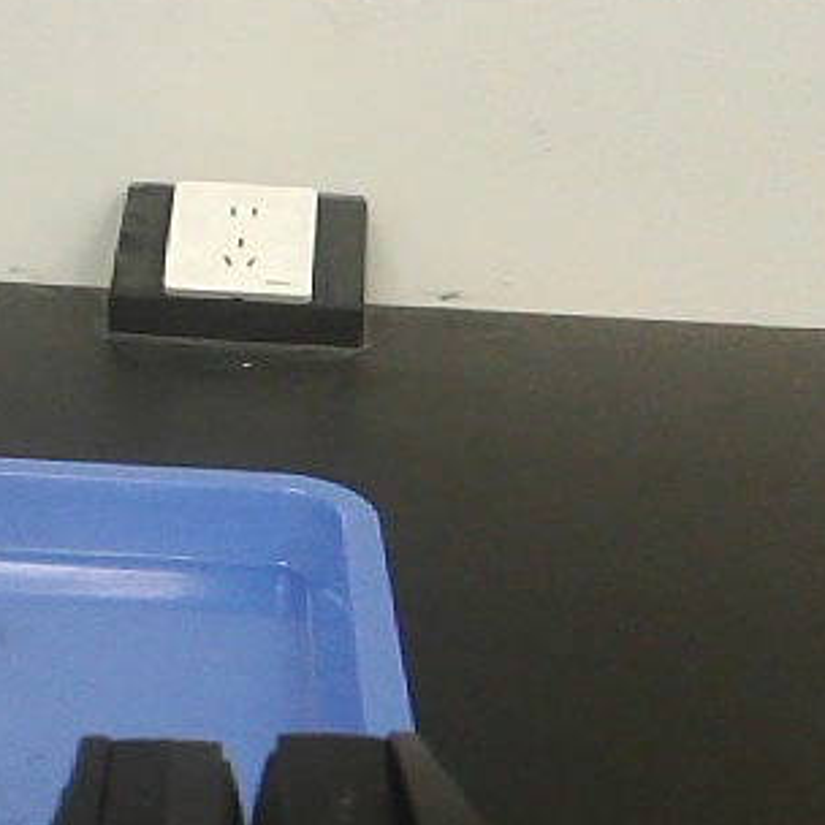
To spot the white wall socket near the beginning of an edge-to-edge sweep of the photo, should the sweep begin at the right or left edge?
left

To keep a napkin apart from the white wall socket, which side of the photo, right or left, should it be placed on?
right

